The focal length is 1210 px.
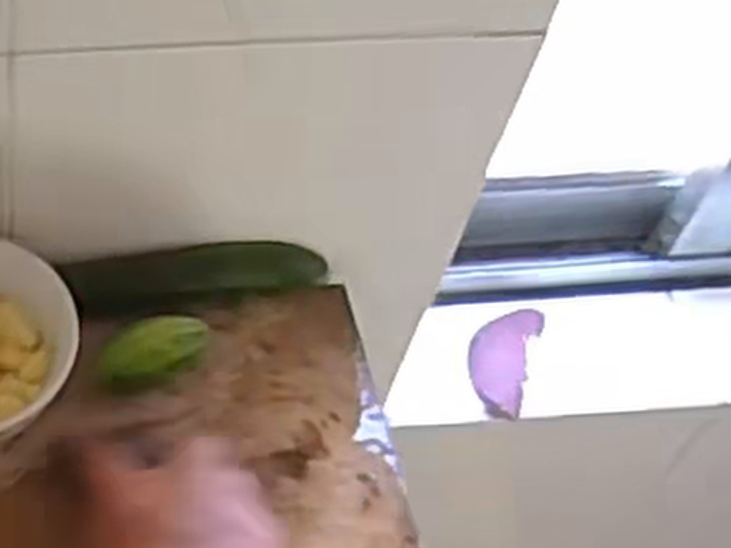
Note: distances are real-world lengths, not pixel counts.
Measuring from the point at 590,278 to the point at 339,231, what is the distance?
334 millimetres

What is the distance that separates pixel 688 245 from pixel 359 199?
0.358 metres

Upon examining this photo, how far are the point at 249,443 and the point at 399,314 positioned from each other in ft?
0.518

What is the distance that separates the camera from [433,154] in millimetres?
648

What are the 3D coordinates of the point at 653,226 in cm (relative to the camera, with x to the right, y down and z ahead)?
(20.3, -3.7, 95.9)

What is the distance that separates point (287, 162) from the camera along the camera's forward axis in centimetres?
64.6

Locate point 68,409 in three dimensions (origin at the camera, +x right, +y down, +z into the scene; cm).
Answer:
(-14.3, 6.6, 57.8)

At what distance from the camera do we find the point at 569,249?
973 millimetres

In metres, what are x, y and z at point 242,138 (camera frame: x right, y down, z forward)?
(-0.064, -0.070, 0.630)

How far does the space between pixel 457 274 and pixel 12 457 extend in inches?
18.54

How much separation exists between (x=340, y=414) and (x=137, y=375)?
4.02 inches

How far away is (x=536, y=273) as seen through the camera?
38.35 inches

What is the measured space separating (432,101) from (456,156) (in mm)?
36

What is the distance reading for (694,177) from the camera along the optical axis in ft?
3.014

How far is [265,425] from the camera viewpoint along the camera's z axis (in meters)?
0.606

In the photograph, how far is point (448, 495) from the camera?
1.228 meters

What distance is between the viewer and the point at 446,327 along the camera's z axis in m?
0.928

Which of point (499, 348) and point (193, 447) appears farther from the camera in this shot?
point (499, 348)

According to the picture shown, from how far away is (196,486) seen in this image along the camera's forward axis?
532 millimetres
